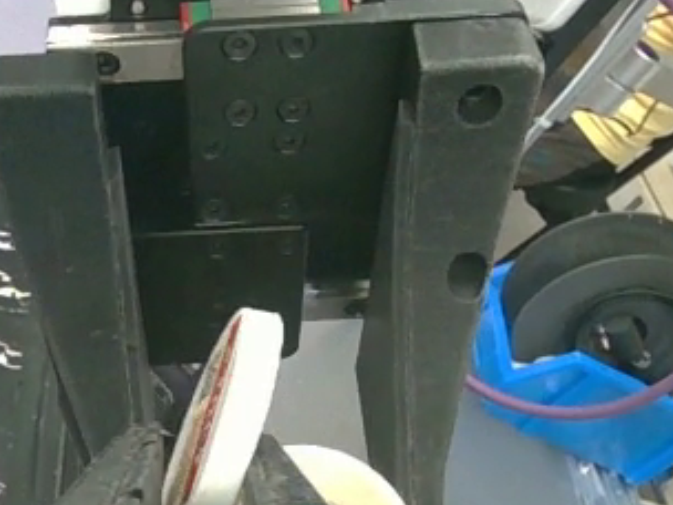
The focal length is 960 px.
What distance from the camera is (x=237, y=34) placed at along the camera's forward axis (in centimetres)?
16.9

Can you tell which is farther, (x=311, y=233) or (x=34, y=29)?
(x=34, y=29)

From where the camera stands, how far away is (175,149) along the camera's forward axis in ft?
0.625

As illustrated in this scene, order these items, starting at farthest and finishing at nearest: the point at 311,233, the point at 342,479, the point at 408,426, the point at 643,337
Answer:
the point at 643,337
the point at 311,233
the point at 408,426
the point at 342,479

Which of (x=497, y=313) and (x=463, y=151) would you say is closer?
(x=463, y=151)

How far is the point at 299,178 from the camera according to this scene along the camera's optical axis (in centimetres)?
19.6

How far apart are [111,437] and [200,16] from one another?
0.261ft

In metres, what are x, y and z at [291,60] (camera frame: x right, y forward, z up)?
(-0.009, 0.175, 0.034)

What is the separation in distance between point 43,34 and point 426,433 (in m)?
0.646

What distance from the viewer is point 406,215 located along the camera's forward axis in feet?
0.588

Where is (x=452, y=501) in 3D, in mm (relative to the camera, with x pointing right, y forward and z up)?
(98, 830, -215)

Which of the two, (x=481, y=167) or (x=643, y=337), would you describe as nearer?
(x=481, y=167)

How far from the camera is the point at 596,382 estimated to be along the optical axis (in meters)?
0.885

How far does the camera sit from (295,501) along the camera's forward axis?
106mm

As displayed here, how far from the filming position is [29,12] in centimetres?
73.2

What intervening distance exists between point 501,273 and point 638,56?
0.862 feet

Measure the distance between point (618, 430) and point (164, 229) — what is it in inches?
32.72

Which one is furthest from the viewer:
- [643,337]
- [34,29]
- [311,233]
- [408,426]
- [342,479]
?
[643,337]

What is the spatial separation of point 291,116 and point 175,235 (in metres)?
0.038

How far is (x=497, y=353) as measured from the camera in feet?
3.062

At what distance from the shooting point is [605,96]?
0.827 meters

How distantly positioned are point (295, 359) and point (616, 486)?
14.74 inches

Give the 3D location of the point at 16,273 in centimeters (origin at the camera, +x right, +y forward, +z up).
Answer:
(-25.2, 73.0, -1.6)
